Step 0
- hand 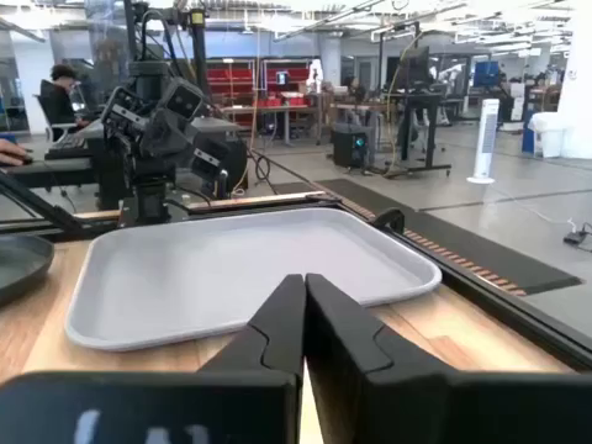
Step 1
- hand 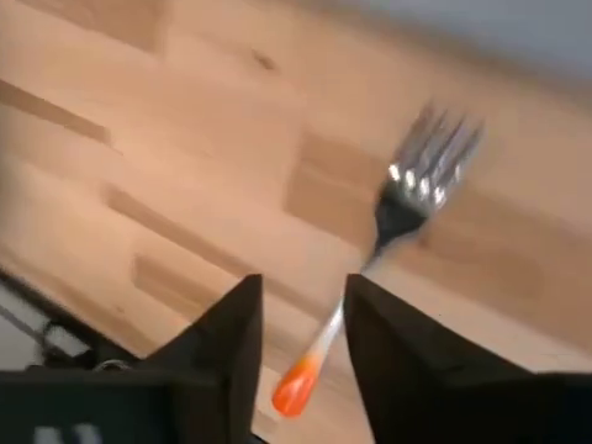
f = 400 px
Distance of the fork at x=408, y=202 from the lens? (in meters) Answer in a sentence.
The depth of the fork at x=408, y=202 is 0.16 m.
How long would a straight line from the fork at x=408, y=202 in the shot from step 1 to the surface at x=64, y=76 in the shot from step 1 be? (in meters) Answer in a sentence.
Taking depth into account, the fork at x=408, y=202 in the shot from step 1 and the surface at x=64, y=76 in the shot from step 1 are 0.18 m apart.
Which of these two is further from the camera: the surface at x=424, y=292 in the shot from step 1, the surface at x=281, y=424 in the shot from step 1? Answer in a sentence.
For the surface at x=424, y=292 in the shot from step 1 versus the surface at x=281, y=424 in the shot from step 1, the deeper object is the surface at x=281, y=424 in the shot from step 1.
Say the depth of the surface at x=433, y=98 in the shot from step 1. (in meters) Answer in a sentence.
Relative to the camera, the surface at x=433, y=98 in the shot from step 1 sits at a depth of 0.14 m.
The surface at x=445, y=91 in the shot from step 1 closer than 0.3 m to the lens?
Yes.
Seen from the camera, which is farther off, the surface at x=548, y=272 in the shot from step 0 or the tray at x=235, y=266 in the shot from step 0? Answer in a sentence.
Of the surface at x=548, y=272 in the shot from step 0 and the tray at x=235, y=266 in the shot from step 0, the one sitting further away is the surface at x=548, y=272 in the shot from step 0.
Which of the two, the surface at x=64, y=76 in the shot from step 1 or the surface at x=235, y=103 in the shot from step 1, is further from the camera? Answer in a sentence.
In terms of distance to the camera, between the surface at x=64, y=76 in the shot from step 1 and the surface at x=235, y=103 in the shot from step 1 the larger belongs to the surface at x=64, y=76 in the shot from step 1.
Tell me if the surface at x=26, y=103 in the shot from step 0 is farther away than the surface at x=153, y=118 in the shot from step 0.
Yes.
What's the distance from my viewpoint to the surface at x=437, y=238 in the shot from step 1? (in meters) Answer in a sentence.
The image puts the surface at x=437, y=238 in the shot from step 1 at a depth of 0.16 m.
